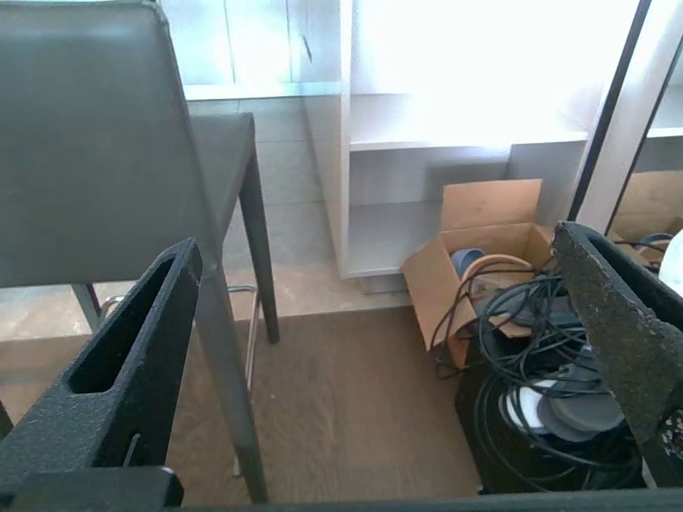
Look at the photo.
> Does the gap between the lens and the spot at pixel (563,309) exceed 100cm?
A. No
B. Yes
A
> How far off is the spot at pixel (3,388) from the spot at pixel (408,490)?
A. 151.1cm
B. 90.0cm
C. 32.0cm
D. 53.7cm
B
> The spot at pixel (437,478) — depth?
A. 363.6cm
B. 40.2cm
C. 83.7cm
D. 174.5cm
C
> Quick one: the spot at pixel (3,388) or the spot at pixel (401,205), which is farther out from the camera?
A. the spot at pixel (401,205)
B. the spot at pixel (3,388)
A
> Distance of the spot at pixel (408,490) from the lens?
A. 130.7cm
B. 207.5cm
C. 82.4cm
C
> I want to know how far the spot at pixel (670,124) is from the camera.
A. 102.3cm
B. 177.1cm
A
